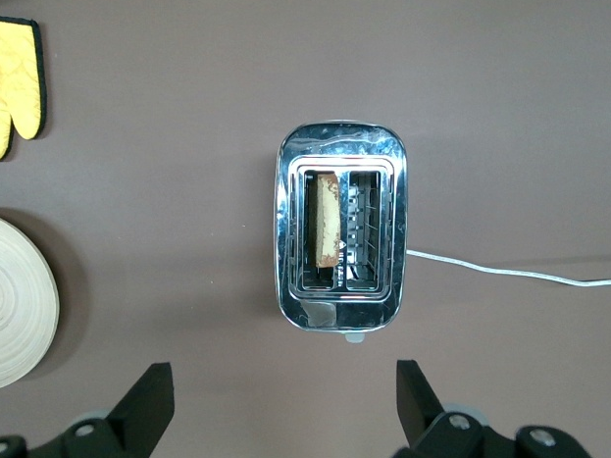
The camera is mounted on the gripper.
- Say the depth of point (x=216, y=163). Tell me briefly.
- About 0.616 m.
- I need to know which is nearer the camera, point (x=314, y=210) or point (x=282, y=103). Answer in a sentence.
- It looks like point (x=314, y=210) is nearer.
- If I drew a straight line from point (x=183, y=270) to point (x=314, y=210), how long would it be? Tell me briefly.
- ~0.295 m
- How far is point (x=410, y=134) from me, looking through this camera? Answer in a sentence.
- It's roughly 0.601 m from the lens.
- Nearer to camera: point (x=344, y=144), or point (x=183, y=270)? Answer in a sentence.
- Point (x=344, y=144) is in front.
